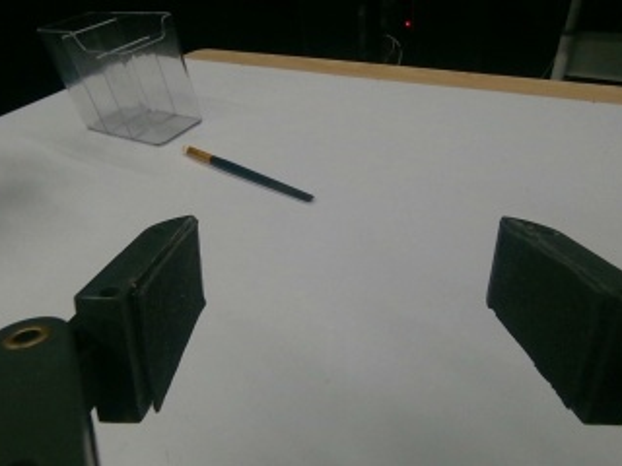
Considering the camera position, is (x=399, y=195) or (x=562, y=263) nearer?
(x=562, y=263)

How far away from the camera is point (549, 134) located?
315 mm

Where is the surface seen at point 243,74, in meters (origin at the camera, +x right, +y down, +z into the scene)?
(-0.082, -0.193, 0.513)

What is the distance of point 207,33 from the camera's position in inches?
38.95

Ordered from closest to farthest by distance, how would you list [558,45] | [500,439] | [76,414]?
[76,414] → [500,439] → [558,45]

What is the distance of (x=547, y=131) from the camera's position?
32.0 cm

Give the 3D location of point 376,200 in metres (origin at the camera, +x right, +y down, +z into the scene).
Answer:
(0.043, -0.021, 0.281)

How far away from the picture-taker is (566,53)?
4.537ft

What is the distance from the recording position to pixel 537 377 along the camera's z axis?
172mm

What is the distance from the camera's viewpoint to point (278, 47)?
1.250 metres

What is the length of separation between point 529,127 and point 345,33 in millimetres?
1339

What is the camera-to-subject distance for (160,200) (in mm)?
315

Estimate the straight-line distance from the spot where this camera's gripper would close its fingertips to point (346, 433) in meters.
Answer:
0.087

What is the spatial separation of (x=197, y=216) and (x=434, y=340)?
0.591ft

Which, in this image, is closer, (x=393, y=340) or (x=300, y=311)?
(x=393, y=340)

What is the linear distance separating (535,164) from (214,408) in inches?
10.05

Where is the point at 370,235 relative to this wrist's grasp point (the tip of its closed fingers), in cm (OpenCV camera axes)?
(2.6, -0.7, 14.1)

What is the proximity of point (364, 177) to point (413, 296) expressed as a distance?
4.59 inches

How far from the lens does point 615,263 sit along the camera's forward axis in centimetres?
21.2

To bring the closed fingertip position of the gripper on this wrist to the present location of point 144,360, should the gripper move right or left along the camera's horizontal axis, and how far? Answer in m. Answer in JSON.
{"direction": "left", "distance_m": 0.038}

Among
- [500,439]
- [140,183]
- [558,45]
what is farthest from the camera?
[558,45]

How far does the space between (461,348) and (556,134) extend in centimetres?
21.3

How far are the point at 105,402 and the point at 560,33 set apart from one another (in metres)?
1.796

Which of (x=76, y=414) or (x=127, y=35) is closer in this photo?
(x=76, y=414)

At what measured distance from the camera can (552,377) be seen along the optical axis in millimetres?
82

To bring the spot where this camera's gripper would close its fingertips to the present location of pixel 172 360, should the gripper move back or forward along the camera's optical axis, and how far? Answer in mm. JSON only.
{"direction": "back", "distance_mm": 29}

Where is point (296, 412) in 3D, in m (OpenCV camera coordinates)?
(-0.006, 0.075, 0.174)
